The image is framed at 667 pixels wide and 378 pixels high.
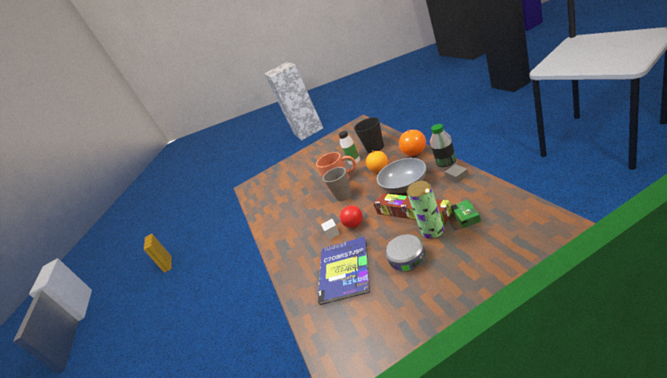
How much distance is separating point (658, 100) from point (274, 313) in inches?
88.19

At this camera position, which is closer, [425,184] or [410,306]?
[410,306]

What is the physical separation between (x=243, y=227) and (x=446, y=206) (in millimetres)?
1886

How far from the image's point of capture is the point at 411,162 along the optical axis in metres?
1.101

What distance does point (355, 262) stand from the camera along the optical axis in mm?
889

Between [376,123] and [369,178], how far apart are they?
0.743 ft

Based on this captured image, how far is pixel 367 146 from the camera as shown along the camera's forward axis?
4.230ft

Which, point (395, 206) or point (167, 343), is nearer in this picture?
point (395, 206)

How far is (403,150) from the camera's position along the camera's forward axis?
1.164 metres

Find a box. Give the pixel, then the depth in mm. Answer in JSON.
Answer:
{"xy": [466, 213], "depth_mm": 862}

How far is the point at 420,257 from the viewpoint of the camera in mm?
811

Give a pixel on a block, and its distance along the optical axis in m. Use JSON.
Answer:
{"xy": [330, 229], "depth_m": 0.999}

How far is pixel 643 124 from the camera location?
187.2 centimetres

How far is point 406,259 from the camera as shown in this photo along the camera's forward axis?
0.803 metres

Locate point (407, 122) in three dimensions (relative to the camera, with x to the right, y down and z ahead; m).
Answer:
(0.556, -0.503, 2.872)

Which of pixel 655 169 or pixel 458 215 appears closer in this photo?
pixel 458 215

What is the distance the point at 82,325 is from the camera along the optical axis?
2.344 m

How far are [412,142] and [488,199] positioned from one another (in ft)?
1.038

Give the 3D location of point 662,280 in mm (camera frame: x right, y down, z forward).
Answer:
(318, 89, 367)

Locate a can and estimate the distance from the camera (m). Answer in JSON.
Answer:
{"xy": [425, 209], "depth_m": 0.820}

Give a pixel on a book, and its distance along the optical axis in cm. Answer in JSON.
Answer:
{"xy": [344, 271], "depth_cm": 88.0}
